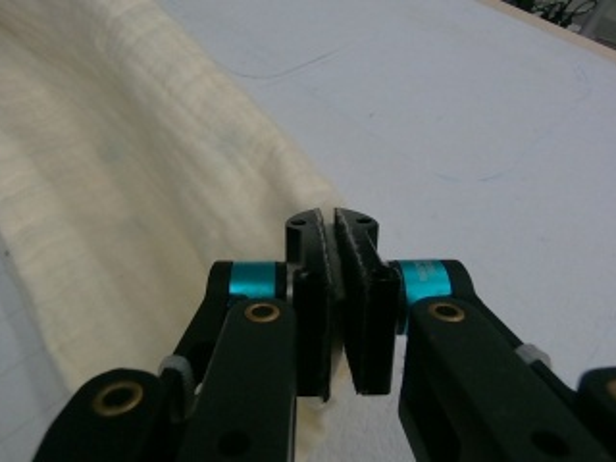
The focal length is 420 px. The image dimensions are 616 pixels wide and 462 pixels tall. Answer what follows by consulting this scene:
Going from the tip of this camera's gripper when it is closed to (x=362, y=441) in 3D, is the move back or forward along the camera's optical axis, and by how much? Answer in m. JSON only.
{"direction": "forward", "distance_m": 0.021}

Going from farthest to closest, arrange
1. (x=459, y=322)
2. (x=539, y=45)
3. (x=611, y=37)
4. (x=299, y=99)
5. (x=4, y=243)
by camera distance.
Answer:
(x=611, y=37)
(x=539, y=45)
(x=299, y=99)
(x=4, y=243)
(x=459, y=322)

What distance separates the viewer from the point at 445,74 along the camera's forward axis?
0.276 m

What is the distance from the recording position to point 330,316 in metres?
0.084

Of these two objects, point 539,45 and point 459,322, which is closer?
point 459,322

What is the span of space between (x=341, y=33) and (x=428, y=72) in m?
0.068

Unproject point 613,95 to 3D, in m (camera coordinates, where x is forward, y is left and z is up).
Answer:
(0.282, -0.198, 0.088)

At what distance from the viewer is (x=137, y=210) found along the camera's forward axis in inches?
6.93

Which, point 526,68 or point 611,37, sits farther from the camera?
point 611,37

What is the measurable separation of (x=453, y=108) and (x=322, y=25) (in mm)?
116

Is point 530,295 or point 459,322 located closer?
point 459,322

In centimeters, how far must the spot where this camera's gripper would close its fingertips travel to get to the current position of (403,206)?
9.7

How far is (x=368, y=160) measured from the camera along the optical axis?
0.709 ft

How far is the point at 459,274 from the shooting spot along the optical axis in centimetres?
8.4

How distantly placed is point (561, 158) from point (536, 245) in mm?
71

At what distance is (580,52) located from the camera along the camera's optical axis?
31.3 cm

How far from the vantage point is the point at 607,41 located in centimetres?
178.7

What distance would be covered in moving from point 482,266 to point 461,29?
8.49 inches

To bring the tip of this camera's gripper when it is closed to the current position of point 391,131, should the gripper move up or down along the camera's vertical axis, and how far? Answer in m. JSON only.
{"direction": "up", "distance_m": 0.061}

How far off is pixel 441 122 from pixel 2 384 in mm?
237

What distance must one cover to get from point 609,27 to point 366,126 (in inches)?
86.95

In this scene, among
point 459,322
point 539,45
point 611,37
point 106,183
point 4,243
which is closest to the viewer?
point 459,322

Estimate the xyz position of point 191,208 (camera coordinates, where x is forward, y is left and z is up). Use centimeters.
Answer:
(16.6, 4.7, 0.9)

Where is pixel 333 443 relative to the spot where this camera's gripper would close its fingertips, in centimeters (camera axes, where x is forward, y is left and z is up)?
(2.0, -0.6, -6.1)

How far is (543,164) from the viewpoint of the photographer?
0.230 meters

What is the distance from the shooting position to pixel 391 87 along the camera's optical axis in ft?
0.851

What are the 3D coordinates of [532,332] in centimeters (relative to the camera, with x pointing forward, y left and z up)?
(16.7, -8.7, -3.9)
